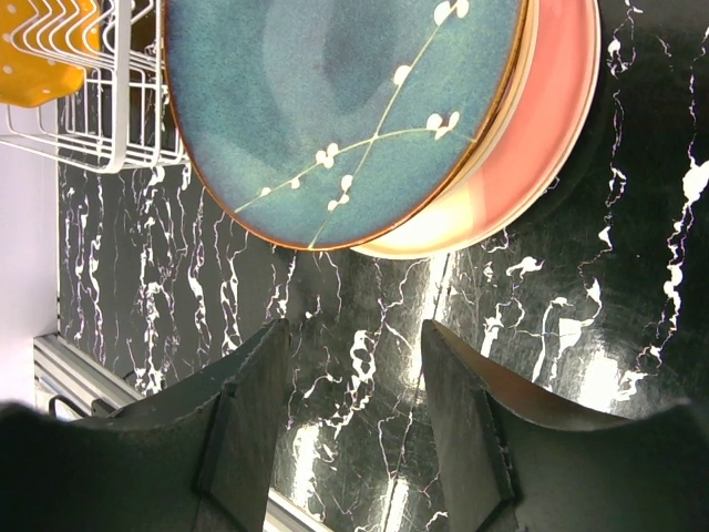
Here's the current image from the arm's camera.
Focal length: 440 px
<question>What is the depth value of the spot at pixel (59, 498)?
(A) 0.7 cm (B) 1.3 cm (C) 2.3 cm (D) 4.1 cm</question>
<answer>D</answer>
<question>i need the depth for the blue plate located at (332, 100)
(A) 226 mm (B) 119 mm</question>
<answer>A</answer>
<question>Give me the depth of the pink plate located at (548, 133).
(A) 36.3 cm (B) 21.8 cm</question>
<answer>B</answer>
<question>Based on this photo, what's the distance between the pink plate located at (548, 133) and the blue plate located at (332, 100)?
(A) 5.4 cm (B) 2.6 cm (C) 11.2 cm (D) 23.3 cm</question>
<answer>C</answer>
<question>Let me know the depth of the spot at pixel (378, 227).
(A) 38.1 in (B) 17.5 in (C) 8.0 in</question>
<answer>C</answer>
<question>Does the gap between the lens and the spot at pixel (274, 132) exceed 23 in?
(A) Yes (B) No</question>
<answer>B</answer>
